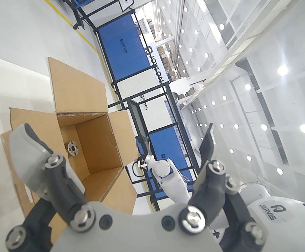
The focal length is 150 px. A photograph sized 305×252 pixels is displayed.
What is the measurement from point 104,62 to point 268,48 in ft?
14.513

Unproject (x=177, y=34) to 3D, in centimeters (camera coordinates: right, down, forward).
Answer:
(95.2, -342.9, 540.0)

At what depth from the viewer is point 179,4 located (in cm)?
453.5

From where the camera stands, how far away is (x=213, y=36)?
4.522 meters

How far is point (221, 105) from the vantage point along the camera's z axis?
6027mm

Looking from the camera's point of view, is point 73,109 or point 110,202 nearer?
point 73,109

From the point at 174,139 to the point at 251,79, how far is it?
3.473 m

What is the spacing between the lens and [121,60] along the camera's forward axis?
3252 millimetres

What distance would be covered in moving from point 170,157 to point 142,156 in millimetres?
2689

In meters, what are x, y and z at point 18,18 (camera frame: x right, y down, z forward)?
(-1.272, -1.030, 1.150)

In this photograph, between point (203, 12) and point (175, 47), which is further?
point (175, 47)

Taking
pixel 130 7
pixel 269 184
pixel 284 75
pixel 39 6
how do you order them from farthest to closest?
pixel 269 184 > pixel 284 75 > pixel 130 7 > pixel 39 6

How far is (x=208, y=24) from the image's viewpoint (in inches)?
174.98

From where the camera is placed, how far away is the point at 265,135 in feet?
16.071

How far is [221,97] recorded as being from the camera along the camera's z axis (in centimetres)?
591.0

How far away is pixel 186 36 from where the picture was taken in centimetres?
532.0

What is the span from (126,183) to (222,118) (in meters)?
6.292
